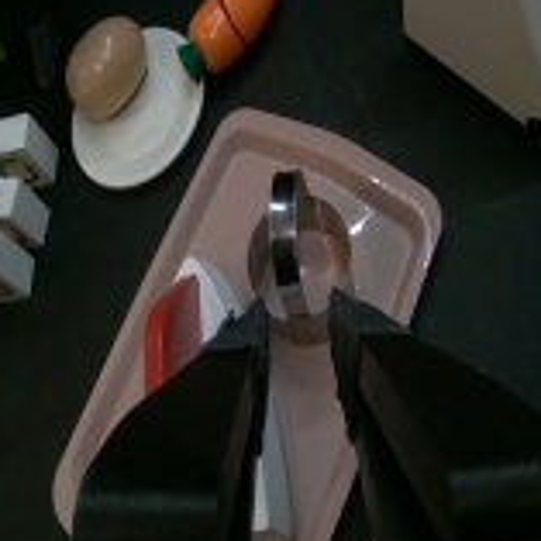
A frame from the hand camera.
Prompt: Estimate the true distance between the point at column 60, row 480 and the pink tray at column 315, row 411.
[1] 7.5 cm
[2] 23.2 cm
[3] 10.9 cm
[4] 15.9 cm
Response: [4] 15.9 cm

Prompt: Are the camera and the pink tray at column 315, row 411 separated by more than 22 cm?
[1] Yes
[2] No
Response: [1] Yes

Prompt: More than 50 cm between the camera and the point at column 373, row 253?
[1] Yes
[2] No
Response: [2] No

